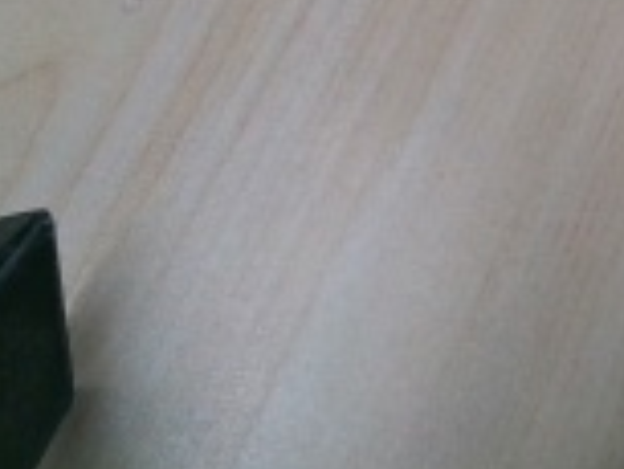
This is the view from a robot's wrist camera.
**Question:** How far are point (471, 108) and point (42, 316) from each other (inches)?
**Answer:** 2.5 inches

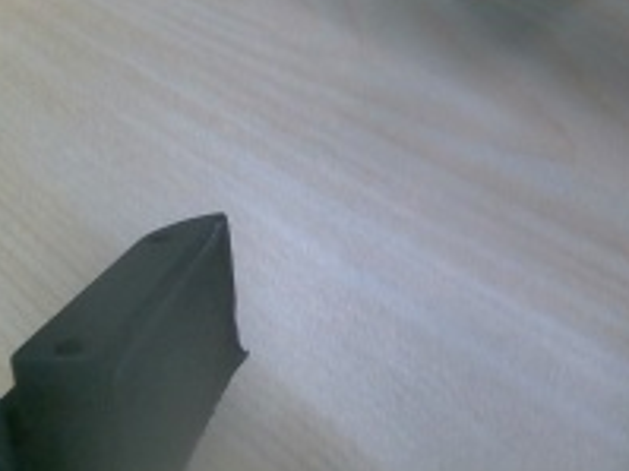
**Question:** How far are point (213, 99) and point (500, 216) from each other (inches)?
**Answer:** 2.9 inches

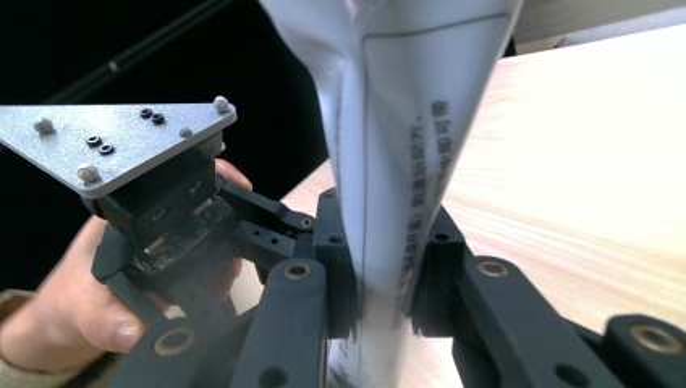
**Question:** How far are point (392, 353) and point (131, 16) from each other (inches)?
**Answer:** 31.7 inches

